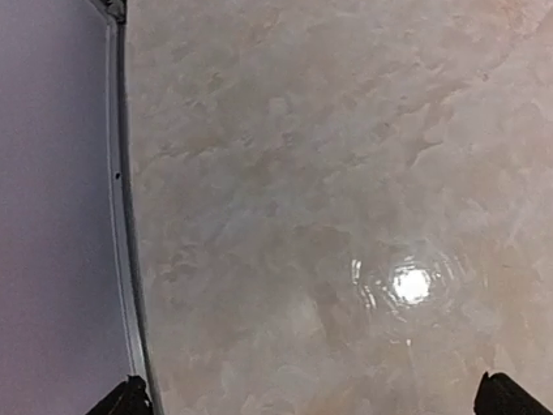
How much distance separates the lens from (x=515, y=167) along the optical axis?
0.254 metres

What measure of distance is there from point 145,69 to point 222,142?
105 mm

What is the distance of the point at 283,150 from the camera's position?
0.978ft

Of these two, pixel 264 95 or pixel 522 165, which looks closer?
pixel 522 165

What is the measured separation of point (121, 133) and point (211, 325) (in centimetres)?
17.3

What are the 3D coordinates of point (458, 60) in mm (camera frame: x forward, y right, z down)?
(284, 123, -98)

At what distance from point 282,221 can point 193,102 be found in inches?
4.58

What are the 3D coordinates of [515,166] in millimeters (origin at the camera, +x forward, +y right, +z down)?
(254, 145, -24)

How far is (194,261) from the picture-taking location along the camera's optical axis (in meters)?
0.292

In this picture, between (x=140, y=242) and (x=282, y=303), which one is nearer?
(x=282, y=303)

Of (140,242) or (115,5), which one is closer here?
(140,242)

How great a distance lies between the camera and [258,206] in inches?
11.46

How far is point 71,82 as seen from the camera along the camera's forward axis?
35.5 cm

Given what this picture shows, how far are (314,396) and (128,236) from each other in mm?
176

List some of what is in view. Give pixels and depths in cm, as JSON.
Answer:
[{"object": "wall rail", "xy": [120, 202], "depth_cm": 35.1}]

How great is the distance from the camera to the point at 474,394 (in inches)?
8.84

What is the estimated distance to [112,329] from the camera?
0.317m

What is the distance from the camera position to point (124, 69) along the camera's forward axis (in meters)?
0.367
